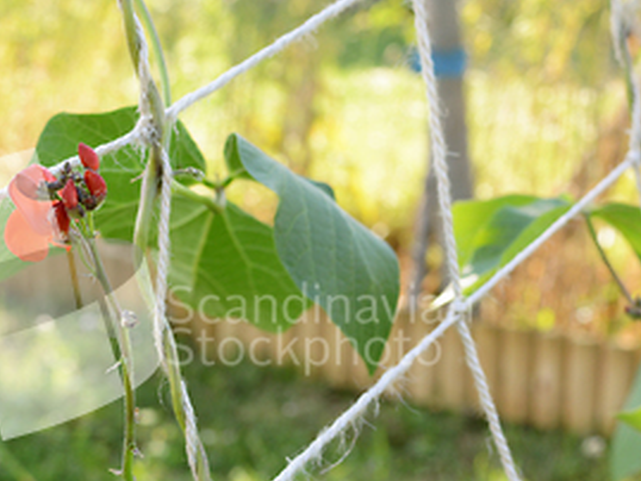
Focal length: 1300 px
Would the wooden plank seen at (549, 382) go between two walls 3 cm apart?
no

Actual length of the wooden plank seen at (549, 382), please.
17.2 cm

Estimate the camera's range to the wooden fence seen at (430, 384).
253.4 cm

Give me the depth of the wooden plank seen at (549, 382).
239.8 cm

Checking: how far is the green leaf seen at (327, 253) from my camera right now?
60.8 cm

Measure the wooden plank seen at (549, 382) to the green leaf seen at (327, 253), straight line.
190.7 cm

